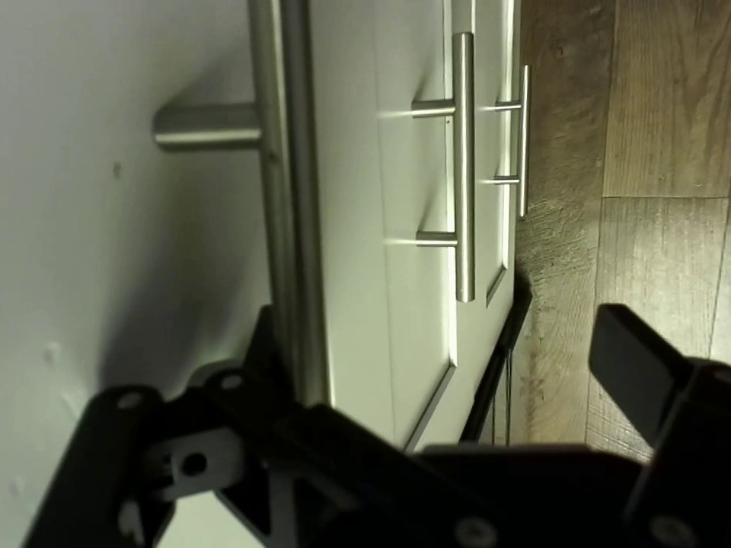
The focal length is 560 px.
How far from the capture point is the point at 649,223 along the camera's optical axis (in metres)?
0.81

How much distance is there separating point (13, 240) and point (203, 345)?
0.196 ft

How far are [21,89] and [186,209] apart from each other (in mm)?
47

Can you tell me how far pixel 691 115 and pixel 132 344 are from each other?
2.739ft

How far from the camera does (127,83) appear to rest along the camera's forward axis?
116 mm

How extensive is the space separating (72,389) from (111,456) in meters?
0.03

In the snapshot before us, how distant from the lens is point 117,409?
0.10m

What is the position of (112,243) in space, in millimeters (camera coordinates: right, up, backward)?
(-53, 7, -116)

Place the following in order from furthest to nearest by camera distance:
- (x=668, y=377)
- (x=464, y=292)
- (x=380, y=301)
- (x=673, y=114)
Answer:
1. (x=673, y=114)
2. (x=464, y=292)
3. (x=380, y=301)
4. (x=668, y=377)

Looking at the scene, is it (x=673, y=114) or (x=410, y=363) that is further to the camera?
(x=673, y=114)

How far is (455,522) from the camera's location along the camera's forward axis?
71 mm

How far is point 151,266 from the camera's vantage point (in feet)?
0.41

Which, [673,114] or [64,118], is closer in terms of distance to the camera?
[64,118]

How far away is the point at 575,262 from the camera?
0.85m

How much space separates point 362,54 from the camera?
0.24 metres

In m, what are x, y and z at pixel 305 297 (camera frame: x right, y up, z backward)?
(-0.013, -0.005, -0.120)

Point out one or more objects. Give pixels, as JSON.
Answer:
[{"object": "handle", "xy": [285, 189]}]

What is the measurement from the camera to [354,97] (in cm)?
23.7
